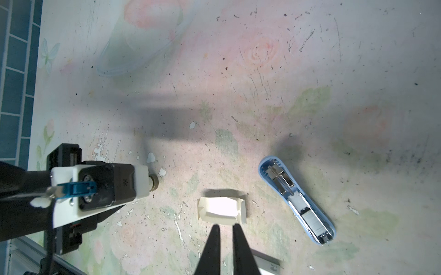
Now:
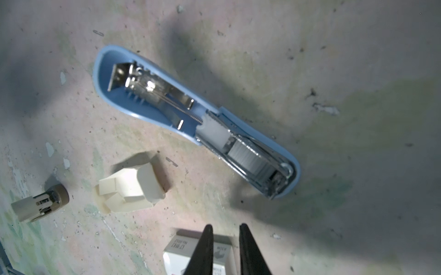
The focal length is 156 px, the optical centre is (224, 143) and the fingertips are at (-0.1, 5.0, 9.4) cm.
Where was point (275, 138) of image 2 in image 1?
[325, 213]
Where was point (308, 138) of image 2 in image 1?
[342, 220]
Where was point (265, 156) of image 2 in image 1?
[323, 223]
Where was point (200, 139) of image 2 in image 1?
[290, 202]
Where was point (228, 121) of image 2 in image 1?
[305, 198]
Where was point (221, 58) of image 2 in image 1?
[306, 166]
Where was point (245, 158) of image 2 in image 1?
[311, 220]
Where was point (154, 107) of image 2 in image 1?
[271, 179]
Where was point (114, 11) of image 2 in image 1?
[250, 115]
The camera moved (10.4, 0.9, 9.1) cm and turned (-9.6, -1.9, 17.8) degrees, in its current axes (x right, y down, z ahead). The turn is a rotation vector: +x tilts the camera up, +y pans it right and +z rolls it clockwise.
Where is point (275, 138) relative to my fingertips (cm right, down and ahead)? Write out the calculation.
In image 1: (325, 213)
Lens distortion: small
Corrected for the turn = (325, 213) rotated by (9.6, 1.9, -17.8) degrees = (340, 152)
Disparity in x = 340 - 275 = 65 px
Pixels from centre = 340 - 224 = 116 px
Depth = (focal length * move right - pixels from centre * move ahead) / disparity = (156 * 10.4 - 116 * 9.1) / 65 = (1622.4 - 1055.6) / 65 = 566.8 / 65 = 8.7 cm
Right of the camera = (x - centre x) * depth / focal length = (275 - 224) * 8.7 / 156 = 2.8 cm
Down from the camera = (y - centre y) * depth / focal length = (138 - 143) * 8.7 / 156 = -0.3 cm
Offset = (right, down, depth) - fingertips = (2.8, -0.3, 8.7) - (-0.1, 5.0, 9.4) = (2.9, -5.3, -0.7) cm
Between the fingers? no
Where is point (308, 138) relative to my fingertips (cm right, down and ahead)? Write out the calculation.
In image 1: (342, 220)
Lens distortion: small
Corrected for the turn = (342, 220) rotated by (9.6, 1.9, -17.8) degrees = (358, 153)
Disparity in x = 358 - 308 = 50 px
Pixels from centre = 358 - 224 = 134 px
Depth = (focal length * move right - pixels from centre * move ahead) / disparity = (156 * 10.4 - 134 * 9.1) / 50 = (1622.4 - 1219.4) / 50 = 403 / 50 = 8.1 cm
Right of the camera = (x - centre x) * depth / focal length = (308 - 224) * 8.1 / 156 = 4.4 cm
Down from the camera = (y - centre y) * depth / focal length = (138 - 143) * 8.1 / 156 = -0.3 cm
Offset = (right, down, depth) - fingertips = (4.4, -0.3, 8.1) - (-0.1, 5.0, 9.4) = (4.5, -5.3, -1.3) cm
Between the fingers? no
